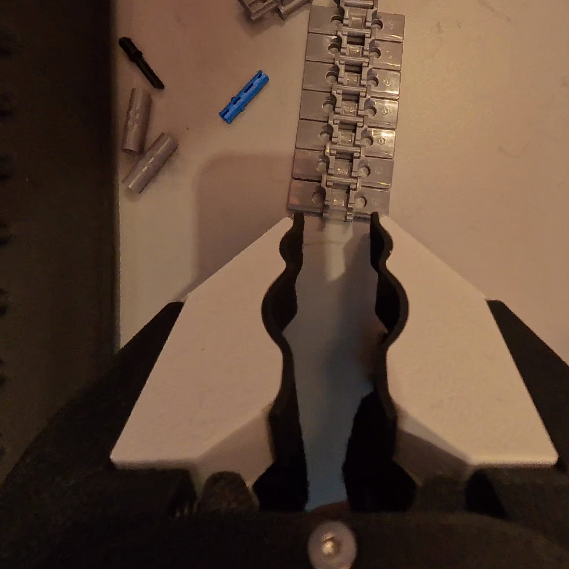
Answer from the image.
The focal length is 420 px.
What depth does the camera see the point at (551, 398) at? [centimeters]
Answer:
Maybe 6.8 cm.
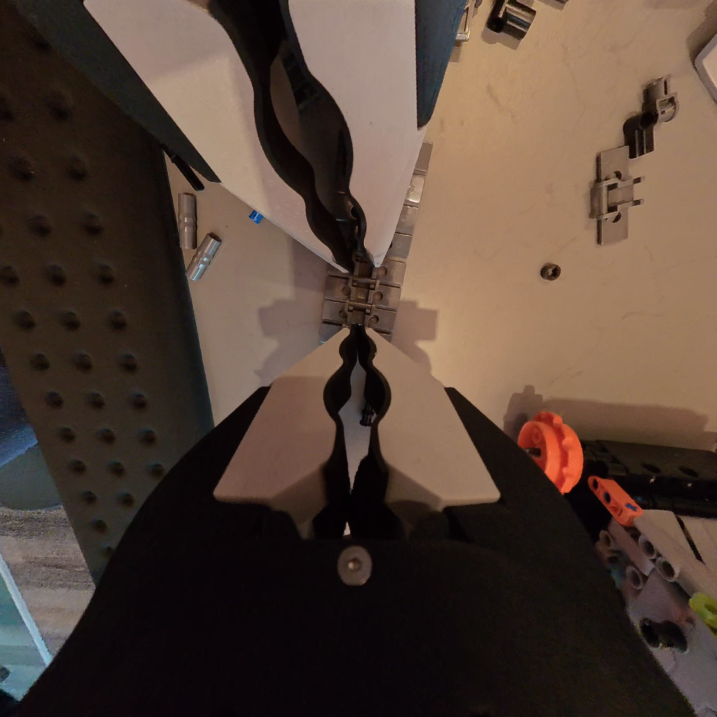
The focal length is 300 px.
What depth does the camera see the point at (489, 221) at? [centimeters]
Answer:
Maybe 14.1 cm.
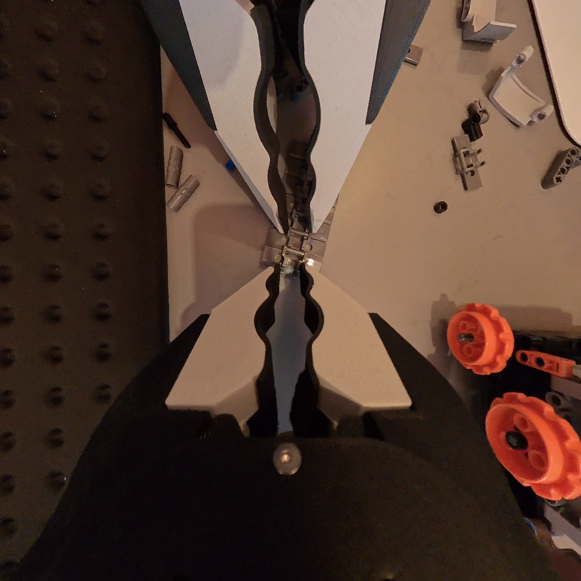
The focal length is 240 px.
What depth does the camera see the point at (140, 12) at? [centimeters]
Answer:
Maybe 14.3 cm.
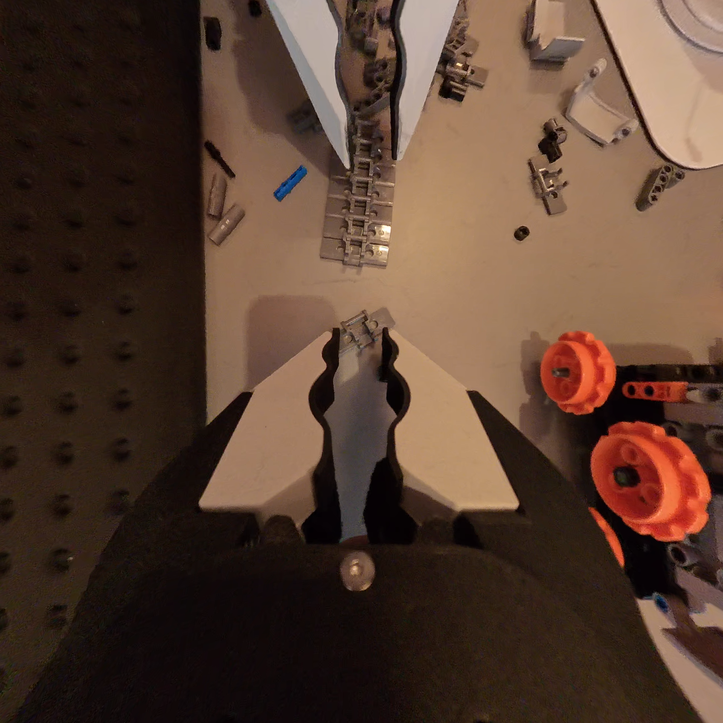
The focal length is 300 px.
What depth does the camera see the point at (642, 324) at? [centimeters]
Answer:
Maybe 18.2 cm.
